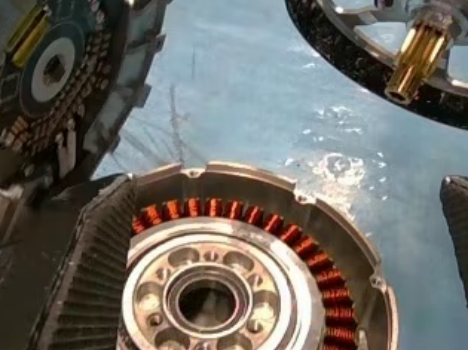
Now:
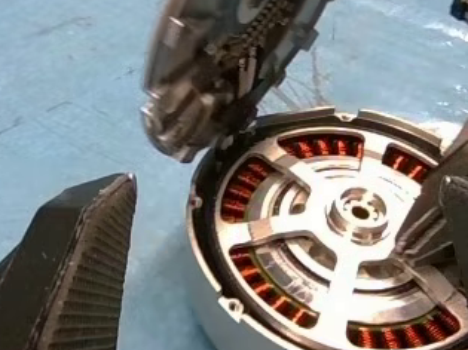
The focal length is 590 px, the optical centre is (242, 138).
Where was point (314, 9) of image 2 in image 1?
[140, 64]
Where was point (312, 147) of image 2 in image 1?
[161, 212]
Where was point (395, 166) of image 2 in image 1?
[250, 220]
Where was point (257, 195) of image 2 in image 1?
hidden
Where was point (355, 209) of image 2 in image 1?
[204, 283]
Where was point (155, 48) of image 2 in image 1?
out of view
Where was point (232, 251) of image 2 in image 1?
out of view
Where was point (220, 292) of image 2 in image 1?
out of view
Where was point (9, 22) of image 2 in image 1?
out of view
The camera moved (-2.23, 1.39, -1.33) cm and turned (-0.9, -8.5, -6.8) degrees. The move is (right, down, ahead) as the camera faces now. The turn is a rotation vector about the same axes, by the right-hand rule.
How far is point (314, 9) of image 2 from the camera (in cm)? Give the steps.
Match in image 1: (140, 64)
Lens distortion: small
Corrected for the turn = (140, 64) rotated by (0.9, 8.5, 6.8) degrees = (238, 49)
Disparity in x = 238 − 314 = -76 px
Pixels from centre = 238 − 242 = -4 px
Depth = (focal length × move right − pixels from centre × move ahead) / disparity = (590 × (-2.23) − (-4) × (-1.33)) / (-76) = (-1315.7 − 5.32) / (-76) = -1321.02 / (-76) = 17.4 cm
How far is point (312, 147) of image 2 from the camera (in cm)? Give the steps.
Match in image 1: (161, 212)
Lens distortion: small
Corrected for the turn = (161, 212) rotated by (0.9, 8.5, 6.8) degrees = (241, 197)
Disparity in x = 241 − 312 = -71 px
Pixels from centre = 241 − 242 = -1 px
Depth = (focal length × move right − pixels from centre × move ahead) / disparity = (590 × (-2.23) − (-1) × (-1.33)) / (-71) = (-1315.7 − 1.33) / (-71) = -1317.03 / (-71) = 18.5 cm
